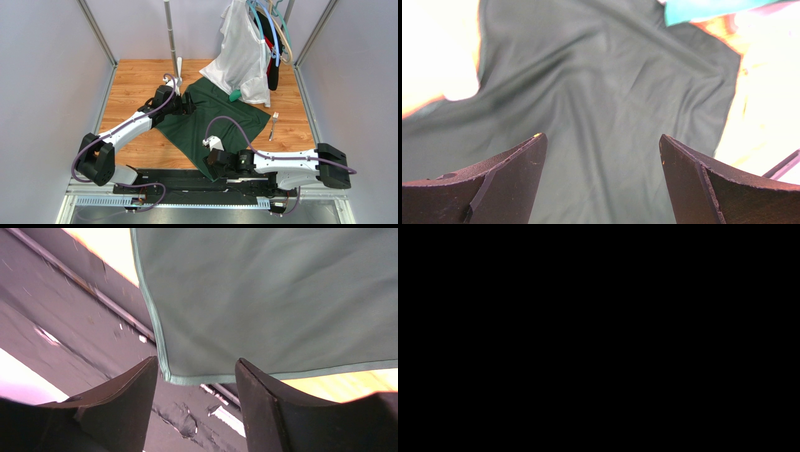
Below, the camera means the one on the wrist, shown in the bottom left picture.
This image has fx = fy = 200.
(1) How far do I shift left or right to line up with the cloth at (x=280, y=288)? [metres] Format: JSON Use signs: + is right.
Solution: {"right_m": 0.071}
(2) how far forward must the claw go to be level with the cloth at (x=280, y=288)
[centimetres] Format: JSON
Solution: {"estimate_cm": 5.8}
